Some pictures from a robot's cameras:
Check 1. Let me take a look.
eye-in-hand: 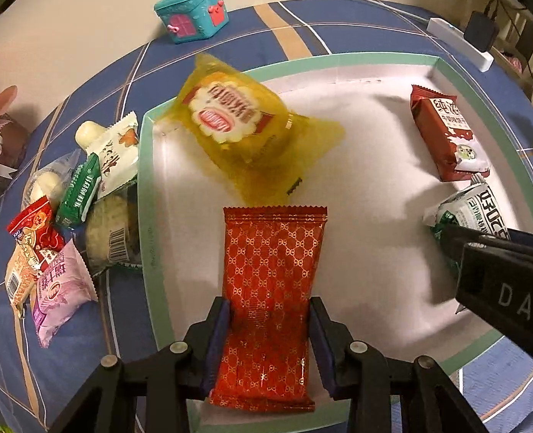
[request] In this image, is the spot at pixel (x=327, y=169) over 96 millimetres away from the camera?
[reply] yes
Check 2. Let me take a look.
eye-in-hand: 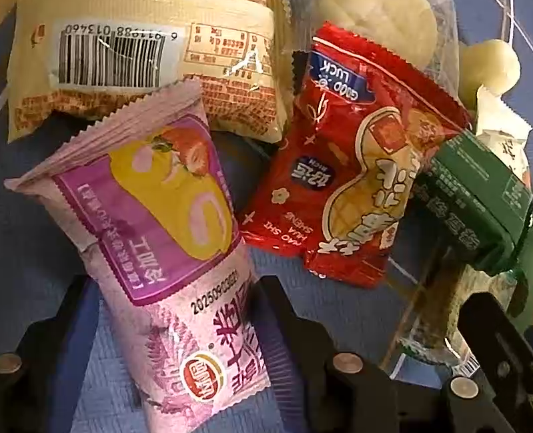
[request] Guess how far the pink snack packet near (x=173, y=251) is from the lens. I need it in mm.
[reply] 93
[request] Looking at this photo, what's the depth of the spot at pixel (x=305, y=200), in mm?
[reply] 134
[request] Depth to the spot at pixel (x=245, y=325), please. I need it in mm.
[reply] 109
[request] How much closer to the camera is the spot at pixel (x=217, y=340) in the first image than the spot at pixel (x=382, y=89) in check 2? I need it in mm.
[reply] 46
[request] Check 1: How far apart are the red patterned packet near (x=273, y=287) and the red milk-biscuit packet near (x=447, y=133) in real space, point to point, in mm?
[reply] 156
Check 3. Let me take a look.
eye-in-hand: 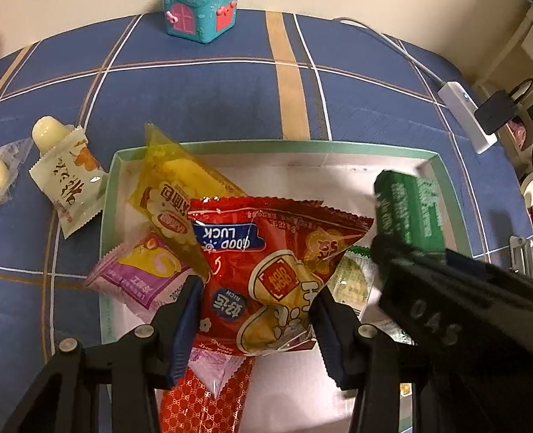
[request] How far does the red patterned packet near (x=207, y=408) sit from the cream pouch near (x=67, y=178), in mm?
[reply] 199
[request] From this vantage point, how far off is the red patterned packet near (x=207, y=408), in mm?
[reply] 133
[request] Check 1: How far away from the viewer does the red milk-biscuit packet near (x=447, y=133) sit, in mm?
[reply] 120
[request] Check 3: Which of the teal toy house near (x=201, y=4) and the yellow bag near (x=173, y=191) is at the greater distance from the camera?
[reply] teal toy house
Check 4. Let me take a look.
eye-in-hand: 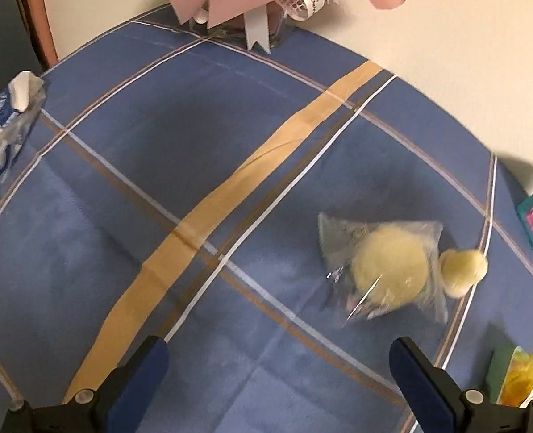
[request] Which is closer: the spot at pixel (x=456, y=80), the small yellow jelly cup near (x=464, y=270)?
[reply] small yellow jelly cup near (x=464, y=270)
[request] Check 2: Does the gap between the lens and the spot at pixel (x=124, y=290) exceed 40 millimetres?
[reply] yes
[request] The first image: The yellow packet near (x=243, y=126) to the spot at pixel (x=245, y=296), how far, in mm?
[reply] 90
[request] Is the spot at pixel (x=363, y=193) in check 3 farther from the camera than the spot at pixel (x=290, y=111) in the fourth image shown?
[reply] no
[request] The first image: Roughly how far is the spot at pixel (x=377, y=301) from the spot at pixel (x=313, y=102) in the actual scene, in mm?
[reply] 155
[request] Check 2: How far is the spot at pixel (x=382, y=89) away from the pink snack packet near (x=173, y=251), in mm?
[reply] 86
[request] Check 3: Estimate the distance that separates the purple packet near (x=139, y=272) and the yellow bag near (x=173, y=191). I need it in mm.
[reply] 49
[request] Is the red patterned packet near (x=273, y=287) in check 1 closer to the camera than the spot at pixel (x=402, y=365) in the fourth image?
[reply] no
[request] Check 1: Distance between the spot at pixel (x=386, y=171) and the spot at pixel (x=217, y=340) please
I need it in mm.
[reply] 144
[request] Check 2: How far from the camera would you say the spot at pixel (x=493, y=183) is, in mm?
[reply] 163
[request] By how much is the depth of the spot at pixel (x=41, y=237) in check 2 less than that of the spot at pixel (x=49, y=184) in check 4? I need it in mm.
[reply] 79
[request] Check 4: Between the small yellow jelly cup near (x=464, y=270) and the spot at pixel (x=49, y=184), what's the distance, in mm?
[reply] 380
